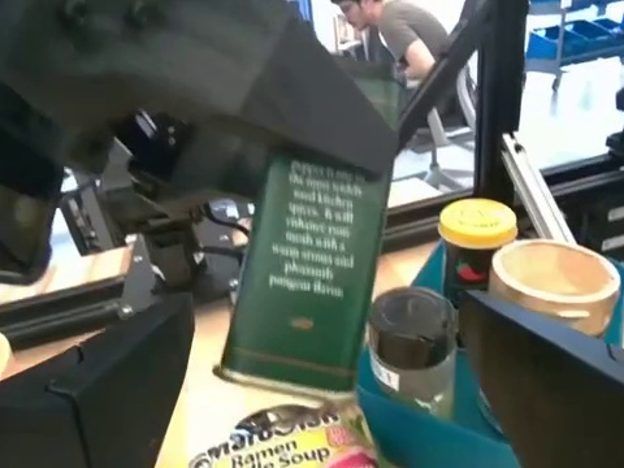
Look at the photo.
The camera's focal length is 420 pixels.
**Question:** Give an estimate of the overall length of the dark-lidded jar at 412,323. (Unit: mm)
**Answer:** 61 mm

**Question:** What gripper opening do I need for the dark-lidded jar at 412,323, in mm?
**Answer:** 43 mm

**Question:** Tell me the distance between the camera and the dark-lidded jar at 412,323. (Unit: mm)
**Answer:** 210 mm

